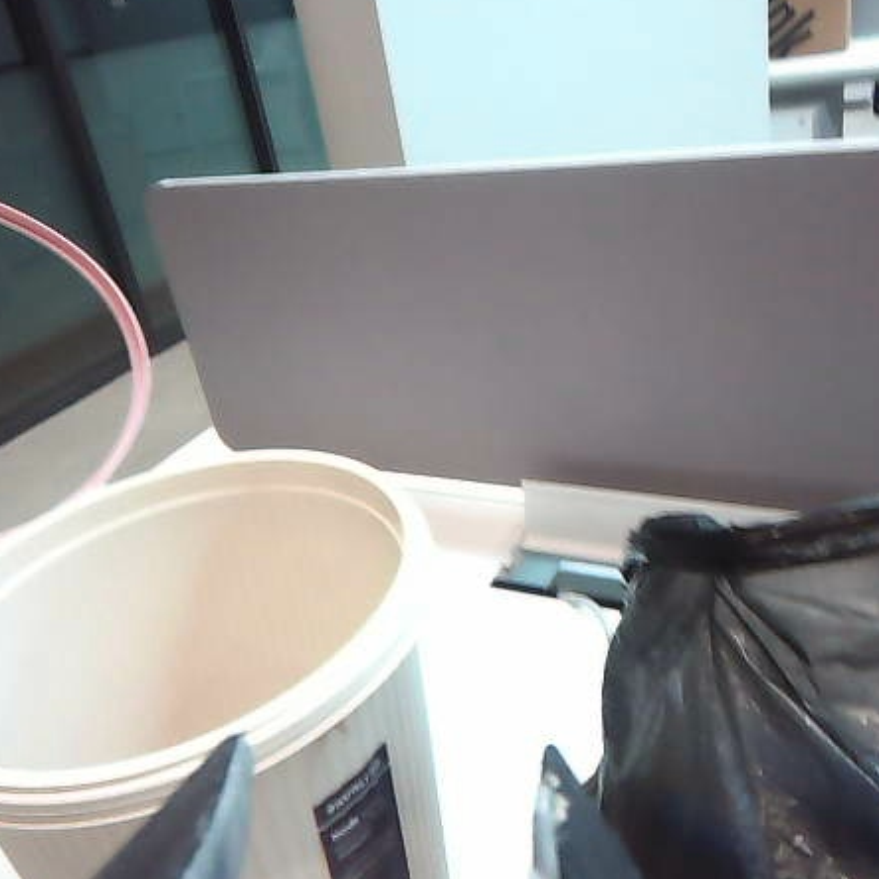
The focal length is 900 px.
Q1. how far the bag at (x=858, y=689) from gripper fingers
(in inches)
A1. approx. 11.4 inches

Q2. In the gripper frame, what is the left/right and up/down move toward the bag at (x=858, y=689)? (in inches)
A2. right by 5.8 inches; down by 7.1 inches

